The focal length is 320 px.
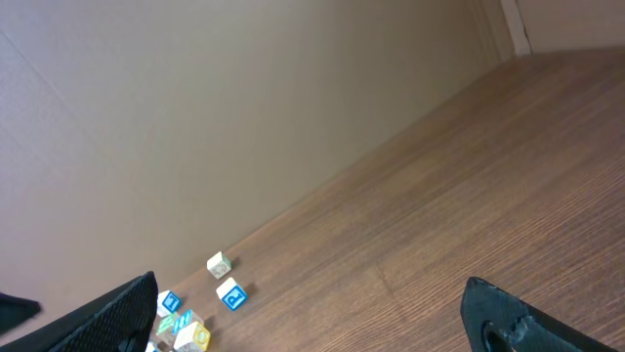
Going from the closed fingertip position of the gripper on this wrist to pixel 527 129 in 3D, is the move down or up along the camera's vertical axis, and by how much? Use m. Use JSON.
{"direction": "up", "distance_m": 0.096}

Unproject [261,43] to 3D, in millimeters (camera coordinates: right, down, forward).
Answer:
(-84, -230, 553)

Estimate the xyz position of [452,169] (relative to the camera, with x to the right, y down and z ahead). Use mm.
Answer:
(200, -8, 441)

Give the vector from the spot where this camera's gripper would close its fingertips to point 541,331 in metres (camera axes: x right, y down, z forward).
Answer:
(0.048, -0.003, -0.031)

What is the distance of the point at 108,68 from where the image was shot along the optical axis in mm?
520

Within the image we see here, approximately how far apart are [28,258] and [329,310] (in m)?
0.59

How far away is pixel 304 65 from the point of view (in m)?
0.58

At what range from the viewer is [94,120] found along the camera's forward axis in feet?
1.76

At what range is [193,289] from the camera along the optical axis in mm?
579

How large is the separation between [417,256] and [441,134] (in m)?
0.27

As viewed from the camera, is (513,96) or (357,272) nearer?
(357,272)

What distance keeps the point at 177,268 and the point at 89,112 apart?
1.089ft

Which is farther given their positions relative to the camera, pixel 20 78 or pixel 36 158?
pixel 36 158

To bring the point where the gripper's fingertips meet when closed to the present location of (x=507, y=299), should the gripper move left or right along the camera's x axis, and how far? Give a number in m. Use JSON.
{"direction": "right", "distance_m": 0.048}

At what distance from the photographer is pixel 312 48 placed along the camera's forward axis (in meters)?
0.57

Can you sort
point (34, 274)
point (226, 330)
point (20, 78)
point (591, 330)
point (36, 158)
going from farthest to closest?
point (34, 274)
point (36, 158)
point (20, 78)
point (226, 330)
point (591, 330)

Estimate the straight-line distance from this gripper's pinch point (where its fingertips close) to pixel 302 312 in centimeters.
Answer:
30.7

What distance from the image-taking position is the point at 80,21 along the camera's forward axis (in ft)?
1.63

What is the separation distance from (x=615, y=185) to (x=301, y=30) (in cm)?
48.1

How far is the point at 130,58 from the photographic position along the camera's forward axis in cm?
52.2

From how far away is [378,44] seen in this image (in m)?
0.59

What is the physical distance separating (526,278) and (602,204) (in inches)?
3.88

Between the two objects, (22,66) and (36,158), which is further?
(36,158)

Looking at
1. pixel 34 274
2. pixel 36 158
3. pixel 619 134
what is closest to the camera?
pixel 619 134

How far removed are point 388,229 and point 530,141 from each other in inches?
8.33

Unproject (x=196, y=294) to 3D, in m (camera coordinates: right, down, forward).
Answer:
(-0.199, 0.211, 0.558)

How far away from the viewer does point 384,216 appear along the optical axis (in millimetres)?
441
